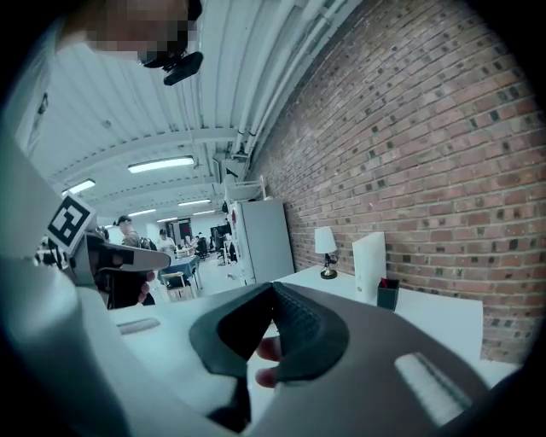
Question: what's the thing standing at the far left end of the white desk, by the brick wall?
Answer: a small table lamp

Question: In terms of depth, which comes first from the camera: the spot at x=178, y=225 or the spot at x=341, y=230?
Answer: The spot at x=341, y=230.

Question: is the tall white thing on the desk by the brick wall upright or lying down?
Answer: it's standing upright.

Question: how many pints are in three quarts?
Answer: there are six pints in three quarts.

Question: Say the depth of the white box at x=368, y=267.
Answer: The white box at x=368, y=267 sits about 19.9 in away.

Question: Need depth of the lamp at x=324, y=243 from the camera.
Answer: Maybe 34.3 in.

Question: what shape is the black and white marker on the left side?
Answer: it's a square.

